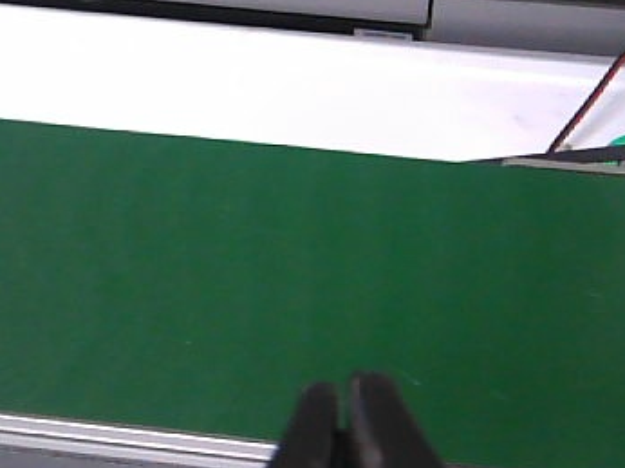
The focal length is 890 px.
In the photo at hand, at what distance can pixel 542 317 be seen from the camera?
0.343 meters

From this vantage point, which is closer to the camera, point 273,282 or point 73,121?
point 273,282

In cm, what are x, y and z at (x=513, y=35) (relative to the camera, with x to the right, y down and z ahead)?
(13.1, -12.9, 57.0)

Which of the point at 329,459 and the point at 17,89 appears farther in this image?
the point at 17,89

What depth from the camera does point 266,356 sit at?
0.331m

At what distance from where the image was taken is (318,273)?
0.357m

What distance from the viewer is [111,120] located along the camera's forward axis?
51.8 centimetres

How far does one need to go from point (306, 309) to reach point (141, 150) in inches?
4.54

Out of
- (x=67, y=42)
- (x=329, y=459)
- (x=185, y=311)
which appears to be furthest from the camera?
(x=67, y=42)

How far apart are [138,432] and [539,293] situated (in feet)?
0.528

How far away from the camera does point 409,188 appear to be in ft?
1.274

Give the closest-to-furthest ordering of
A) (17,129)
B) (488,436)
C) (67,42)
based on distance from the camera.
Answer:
1. (488,436)
2. (17,129)
3. (67,42)

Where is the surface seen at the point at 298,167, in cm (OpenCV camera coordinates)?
(-0.6, -3.0, 39.7)

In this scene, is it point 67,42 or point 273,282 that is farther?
point 67,42

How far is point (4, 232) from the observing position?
1.214 ft

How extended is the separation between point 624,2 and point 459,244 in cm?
26.5

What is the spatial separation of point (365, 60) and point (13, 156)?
24.2cm

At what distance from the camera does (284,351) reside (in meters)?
0.333

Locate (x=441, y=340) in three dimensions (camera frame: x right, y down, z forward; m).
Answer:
(0.049, 0.040, 0.336)

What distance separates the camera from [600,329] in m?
0.339

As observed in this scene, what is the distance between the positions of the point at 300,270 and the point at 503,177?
0.340 ft

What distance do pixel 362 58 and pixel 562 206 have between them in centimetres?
21.8

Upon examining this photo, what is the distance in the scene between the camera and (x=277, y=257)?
363 millimetres
